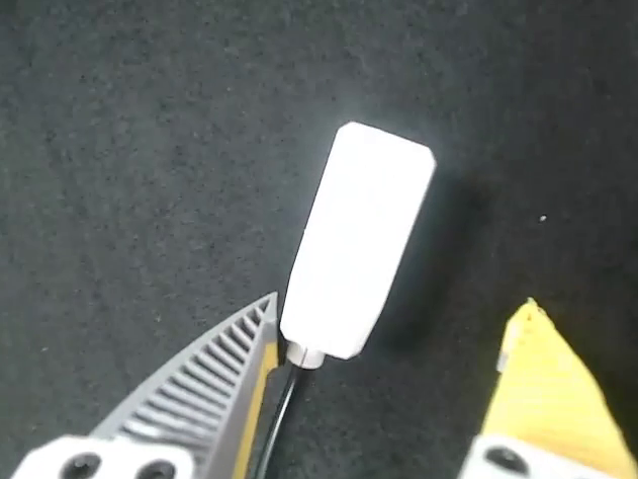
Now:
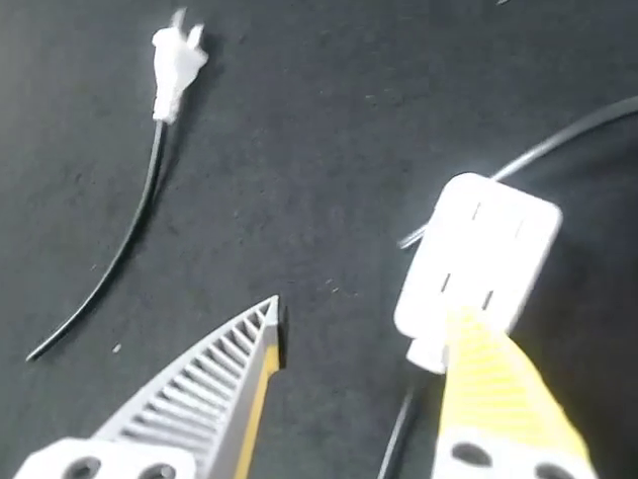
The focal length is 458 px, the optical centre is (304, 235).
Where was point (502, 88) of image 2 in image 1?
out of view
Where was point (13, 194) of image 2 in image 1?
out of view
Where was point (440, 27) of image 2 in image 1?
out of view
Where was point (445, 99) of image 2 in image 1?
out of view
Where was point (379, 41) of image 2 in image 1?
out of view
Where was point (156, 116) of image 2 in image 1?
out of view
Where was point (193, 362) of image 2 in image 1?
on the gripper
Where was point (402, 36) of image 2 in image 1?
out of view
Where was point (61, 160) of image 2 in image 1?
out of view
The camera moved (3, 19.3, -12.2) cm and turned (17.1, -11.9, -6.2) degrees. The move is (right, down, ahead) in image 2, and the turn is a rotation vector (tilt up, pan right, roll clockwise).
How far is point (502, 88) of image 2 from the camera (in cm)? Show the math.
Match in image 1: out of view, so can't triangulate
Depth ≈ 16.2 cm
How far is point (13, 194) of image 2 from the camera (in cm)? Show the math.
Match in image 1: out of view, so can't triangulate
Depth ≈ 25.0 cm
